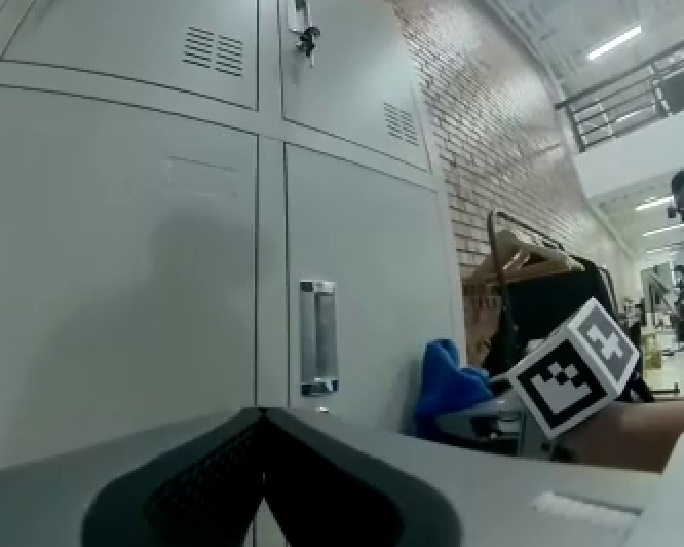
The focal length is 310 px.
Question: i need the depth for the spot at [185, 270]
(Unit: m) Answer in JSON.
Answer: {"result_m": 0.224}

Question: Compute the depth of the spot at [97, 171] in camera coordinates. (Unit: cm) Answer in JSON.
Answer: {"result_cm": 18.8}

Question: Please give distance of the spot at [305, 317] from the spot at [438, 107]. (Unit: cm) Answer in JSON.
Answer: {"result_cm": 195.8}

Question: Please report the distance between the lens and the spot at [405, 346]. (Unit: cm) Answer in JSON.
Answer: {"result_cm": 36.4}

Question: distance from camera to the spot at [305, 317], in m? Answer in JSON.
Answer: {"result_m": 0.286}

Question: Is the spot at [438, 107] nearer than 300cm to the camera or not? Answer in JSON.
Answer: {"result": true}

